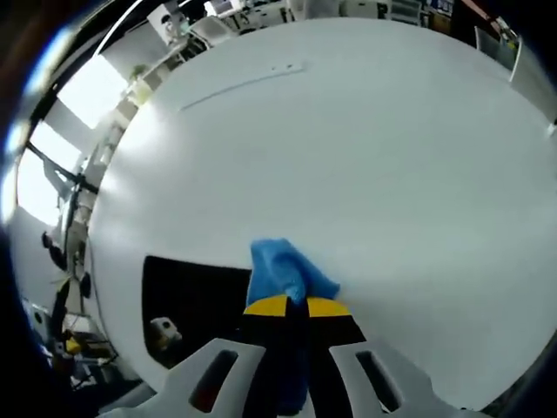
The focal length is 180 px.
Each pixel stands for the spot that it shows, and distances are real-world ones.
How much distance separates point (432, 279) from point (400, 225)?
5.9 centimetres

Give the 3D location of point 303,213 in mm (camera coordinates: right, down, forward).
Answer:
(14, 0, 168)

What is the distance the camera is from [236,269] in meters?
0.161

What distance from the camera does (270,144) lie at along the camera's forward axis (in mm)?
207

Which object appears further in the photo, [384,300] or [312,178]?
[312,178]

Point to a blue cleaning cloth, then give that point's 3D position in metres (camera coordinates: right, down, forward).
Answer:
[283, 277], at (-0.003, 0.041, 0.113)

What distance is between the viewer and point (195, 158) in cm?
24.0

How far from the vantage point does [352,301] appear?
13.1 centimetres

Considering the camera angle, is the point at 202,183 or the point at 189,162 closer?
the point at 202,183

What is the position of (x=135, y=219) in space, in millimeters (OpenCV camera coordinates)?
(-274, 10, 245)

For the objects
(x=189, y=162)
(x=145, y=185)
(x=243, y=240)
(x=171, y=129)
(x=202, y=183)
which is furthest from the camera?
(x=171, y=129)

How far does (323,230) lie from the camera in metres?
0.158

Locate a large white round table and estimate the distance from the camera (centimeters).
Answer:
[365, 165], 16.7 centimeters

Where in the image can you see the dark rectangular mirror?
(196,301)

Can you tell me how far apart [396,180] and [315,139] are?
0.321 ft

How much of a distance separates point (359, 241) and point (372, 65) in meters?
0.315

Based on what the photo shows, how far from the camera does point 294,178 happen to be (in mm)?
182

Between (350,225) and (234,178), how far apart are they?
0.137 meters

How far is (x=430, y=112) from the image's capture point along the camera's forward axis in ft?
0.547

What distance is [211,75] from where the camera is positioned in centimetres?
36.8
